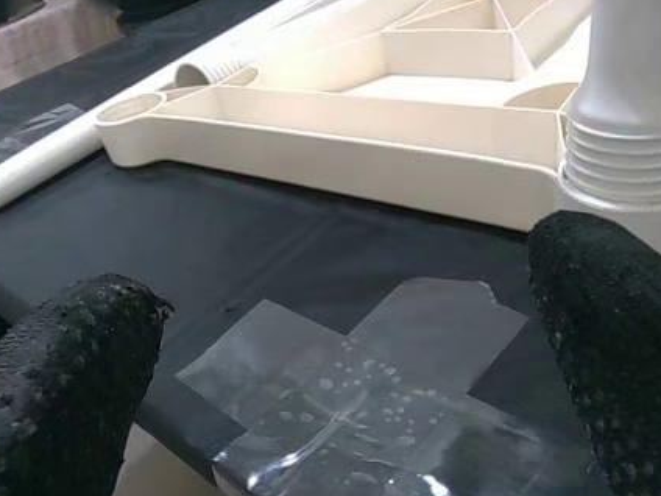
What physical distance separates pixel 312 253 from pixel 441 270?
0.223 ft

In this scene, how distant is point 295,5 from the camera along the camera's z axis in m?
0.59

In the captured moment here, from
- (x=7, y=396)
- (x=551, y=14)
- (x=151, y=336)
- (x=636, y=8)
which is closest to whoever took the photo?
(x=7, y=396)

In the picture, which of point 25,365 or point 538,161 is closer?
point 25,365

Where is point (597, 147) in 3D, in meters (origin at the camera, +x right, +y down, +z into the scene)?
(0.098, -0.037, 0.233)

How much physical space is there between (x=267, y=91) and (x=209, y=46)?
173 millimetres

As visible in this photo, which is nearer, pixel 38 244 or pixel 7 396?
pixel 7 396

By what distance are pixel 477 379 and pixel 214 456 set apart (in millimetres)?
100

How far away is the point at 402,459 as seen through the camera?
210 mm

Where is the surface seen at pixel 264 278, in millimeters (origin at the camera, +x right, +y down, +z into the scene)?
(-33, 14, 309)

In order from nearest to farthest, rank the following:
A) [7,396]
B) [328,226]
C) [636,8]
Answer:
[7,396]
[636,8]
[328,226]

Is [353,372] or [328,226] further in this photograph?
[328,226]

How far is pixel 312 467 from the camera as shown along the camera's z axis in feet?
0.71

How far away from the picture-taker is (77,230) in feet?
1.28

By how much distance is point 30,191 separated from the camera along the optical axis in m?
0.45

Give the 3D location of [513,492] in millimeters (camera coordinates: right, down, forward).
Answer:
(55, 73, 192)

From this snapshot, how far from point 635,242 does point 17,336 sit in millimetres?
81

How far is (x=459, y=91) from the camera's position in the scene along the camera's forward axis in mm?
436

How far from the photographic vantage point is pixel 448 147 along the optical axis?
352mm

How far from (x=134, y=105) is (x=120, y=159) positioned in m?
0.05

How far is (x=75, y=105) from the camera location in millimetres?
568

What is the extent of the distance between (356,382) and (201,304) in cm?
9.7

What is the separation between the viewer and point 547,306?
9.7cm
